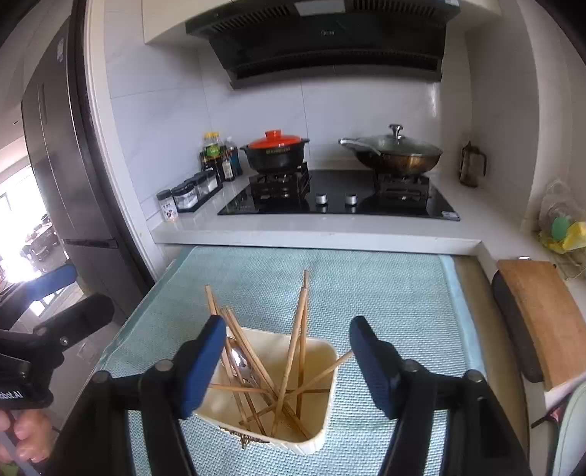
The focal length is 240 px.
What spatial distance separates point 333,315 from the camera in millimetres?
437

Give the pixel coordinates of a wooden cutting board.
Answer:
(543,319)

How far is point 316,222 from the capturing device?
634mm

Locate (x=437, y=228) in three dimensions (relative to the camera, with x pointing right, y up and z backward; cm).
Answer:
(38.7, 3.3, -54.7)

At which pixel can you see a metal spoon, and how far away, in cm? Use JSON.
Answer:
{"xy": [241, 364], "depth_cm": 27.4}

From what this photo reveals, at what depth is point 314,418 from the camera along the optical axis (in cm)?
26.4

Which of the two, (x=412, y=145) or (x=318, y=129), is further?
(x=318, y=129)

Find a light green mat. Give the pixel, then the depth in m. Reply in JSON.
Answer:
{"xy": [386, 289], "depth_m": 0.472}

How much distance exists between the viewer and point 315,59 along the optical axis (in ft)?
2.41

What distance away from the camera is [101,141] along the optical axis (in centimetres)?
50.1

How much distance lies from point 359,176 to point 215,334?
3.011ft

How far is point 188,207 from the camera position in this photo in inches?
32.15

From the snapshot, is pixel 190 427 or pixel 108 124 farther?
pixel 108 124

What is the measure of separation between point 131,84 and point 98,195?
420mm

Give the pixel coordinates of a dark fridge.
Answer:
[60, 163]

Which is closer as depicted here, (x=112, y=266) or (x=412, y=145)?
(x=412, y=145)

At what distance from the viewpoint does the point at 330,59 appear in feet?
2.36

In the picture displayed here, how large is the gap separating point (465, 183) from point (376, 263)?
692 millimetres

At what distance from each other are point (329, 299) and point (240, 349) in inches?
9.67

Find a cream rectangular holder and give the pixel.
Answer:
[321,429]

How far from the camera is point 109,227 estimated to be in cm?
70.7

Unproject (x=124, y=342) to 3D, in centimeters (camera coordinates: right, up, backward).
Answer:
(-39.3, -23.6, -40.3)
